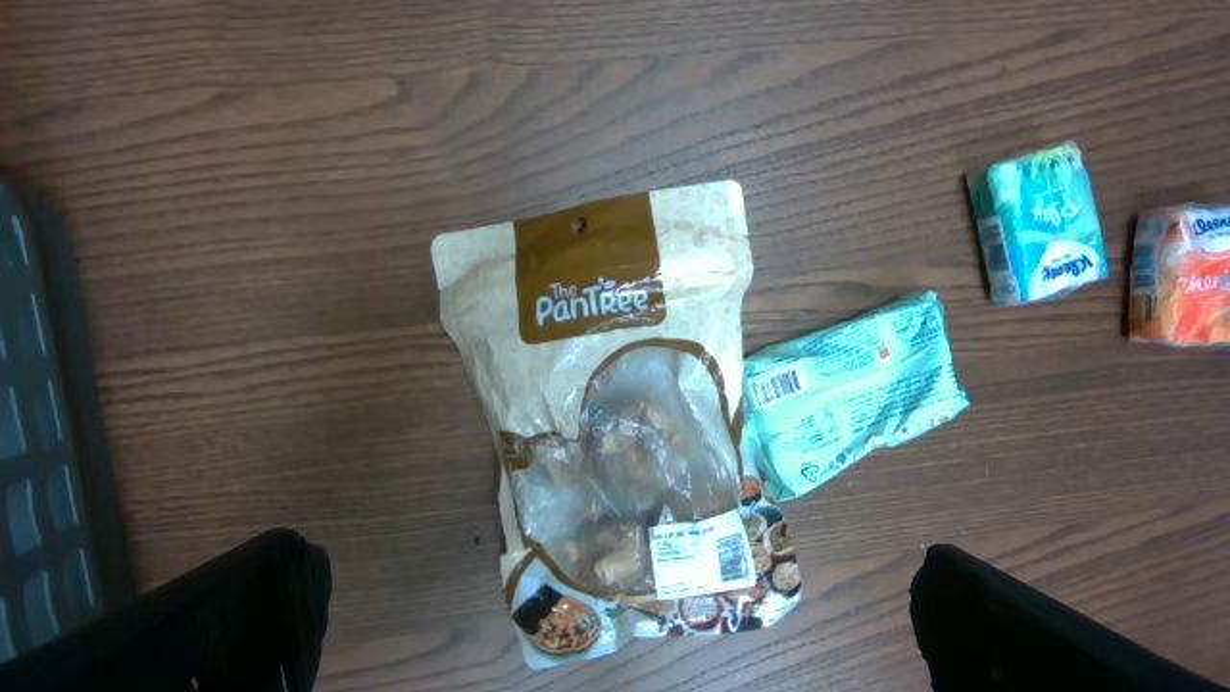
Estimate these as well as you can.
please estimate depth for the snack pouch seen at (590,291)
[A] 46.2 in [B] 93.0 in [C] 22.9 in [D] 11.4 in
[D]

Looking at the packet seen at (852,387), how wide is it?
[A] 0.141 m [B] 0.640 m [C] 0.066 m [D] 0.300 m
[C]

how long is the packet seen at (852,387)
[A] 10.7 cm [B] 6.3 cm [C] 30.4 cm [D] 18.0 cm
[A]

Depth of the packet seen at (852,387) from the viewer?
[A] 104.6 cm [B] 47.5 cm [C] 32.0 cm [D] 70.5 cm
[C]

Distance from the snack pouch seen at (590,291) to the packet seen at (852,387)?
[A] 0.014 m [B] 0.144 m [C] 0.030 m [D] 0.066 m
[B]

